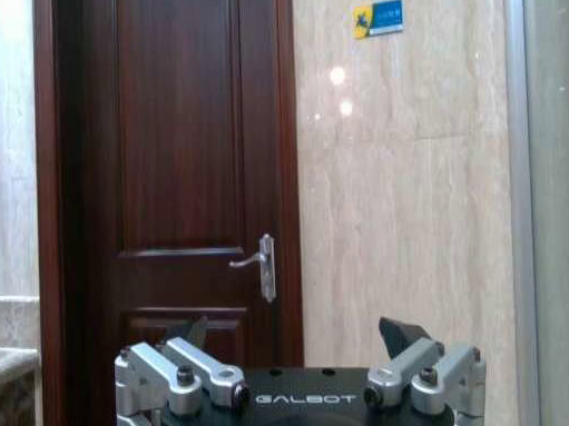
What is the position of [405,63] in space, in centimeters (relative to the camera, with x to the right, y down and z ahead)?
(30.0, -27.9, 90.6)

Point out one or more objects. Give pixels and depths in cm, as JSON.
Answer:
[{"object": "small blue sign", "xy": [378, 18], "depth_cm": 91.9}]

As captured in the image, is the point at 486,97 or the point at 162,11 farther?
the point at 162,11

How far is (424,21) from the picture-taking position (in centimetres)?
90.0

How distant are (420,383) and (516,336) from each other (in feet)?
2.87

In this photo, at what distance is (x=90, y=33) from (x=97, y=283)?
0.62 meters

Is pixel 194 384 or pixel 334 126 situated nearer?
pixel 194 384

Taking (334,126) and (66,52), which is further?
(66,52)

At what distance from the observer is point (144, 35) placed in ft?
3.77

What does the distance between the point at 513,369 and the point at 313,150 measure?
61.2 centimetres

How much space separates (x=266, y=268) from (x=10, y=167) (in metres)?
0.87

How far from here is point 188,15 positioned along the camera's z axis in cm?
112.1

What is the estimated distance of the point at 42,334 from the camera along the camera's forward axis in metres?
1.08

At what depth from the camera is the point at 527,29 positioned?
0.82 m

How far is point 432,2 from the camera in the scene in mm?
898

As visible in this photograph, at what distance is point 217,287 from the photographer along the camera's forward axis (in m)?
1.09

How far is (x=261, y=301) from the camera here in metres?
1.06

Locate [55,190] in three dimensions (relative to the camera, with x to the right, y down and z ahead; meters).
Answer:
(-0.700, -0.051, 1.080)
